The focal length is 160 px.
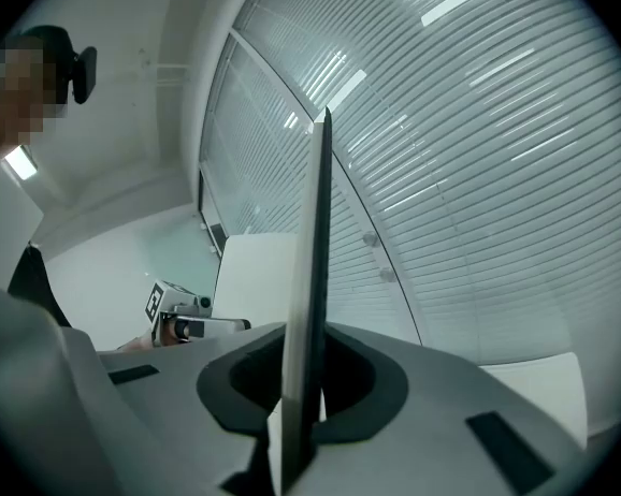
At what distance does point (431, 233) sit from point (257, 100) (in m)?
0.883

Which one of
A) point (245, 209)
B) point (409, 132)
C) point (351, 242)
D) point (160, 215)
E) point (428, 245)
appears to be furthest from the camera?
point (160, 215)

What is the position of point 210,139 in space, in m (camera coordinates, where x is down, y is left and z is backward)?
(-0.958, 0.886, -1.109)

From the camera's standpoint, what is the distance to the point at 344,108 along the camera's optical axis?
0.365 m

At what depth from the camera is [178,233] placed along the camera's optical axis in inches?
76.53

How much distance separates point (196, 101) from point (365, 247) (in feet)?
6.221

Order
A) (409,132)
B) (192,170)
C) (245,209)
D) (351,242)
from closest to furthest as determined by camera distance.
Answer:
(409,132), (351,242), (245,209), (192,170)

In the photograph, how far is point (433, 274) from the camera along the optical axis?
36.6 centimetres

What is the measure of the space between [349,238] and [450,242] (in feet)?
0.932

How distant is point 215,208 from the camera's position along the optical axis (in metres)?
1.443

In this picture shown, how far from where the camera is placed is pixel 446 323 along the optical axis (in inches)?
14.13

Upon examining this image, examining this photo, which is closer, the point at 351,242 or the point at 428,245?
the point at 428,245

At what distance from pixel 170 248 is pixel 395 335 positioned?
8.707ft

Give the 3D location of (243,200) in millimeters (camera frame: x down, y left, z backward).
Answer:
(-308, 434, -972)

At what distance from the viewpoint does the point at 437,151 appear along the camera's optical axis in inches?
10.78

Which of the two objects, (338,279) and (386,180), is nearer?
(386,180)

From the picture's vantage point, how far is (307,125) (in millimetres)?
461

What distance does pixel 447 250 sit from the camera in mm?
329

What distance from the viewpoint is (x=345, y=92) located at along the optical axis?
34.0 cm

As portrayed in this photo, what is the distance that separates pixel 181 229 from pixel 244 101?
2.108 meters

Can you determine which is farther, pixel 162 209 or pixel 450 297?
pixel 162 209

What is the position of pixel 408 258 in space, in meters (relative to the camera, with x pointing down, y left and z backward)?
(0.030, -0.264, -0.402)

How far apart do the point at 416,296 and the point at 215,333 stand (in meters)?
0.478
